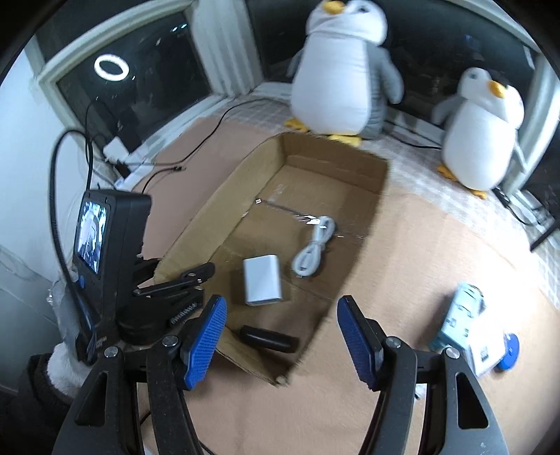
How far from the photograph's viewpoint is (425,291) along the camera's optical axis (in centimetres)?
20.5

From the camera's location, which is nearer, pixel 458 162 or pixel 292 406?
pixel 292 406

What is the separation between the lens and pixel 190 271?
20.8 cm

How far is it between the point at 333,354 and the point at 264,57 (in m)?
0.675

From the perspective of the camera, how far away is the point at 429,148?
12.39 inches

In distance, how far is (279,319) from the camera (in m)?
0.215

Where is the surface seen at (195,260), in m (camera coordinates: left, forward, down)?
(0.103, 0.244, 0.021)

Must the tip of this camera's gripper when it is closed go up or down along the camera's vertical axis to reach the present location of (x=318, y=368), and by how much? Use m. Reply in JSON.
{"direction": "down", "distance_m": 0.090}

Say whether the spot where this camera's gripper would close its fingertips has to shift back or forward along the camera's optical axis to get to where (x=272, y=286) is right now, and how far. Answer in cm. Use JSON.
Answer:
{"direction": "forward", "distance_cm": 7.9}

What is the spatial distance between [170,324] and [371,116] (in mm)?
390

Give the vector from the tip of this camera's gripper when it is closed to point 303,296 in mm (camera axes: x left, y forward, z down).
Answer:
(-23, 93, 19)

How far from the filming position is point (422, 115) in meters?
0.318

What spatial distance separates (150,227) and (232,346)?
25.9 centimetres

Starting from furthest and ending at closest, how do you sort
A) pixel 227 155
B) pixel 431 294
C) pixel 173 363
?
pixel 227 155, pixel 431 294, pixel 173 363

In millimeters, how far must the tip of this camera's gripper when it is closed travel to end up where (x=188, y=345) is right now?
68

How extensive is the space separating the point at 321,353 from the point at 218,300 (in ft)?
0.464

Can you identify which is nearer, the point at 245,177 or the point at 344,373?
the point at 344,373

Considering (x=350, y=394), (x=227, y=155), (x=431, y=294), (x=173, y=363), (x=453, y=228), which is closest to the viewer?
(x=173, y=363)

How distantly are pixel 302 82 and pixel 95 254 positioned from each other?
376mm

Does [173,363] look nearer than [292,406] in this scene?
Yes

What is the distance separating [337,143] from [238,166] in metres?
0.129

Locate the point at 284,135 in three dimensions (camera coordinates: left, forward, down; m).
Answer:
(-0.004, 0.281, -0.153)

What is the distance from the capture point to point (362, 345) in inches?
3.00

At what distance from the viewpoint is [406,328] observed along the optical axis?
19.0 cm

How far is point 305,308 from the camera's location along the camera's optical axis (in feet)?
0.708

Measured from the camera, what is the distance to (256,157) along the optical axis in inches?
10.71

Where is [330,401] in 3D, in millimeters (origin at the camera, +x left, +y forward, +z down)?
(-49, 170, 159)
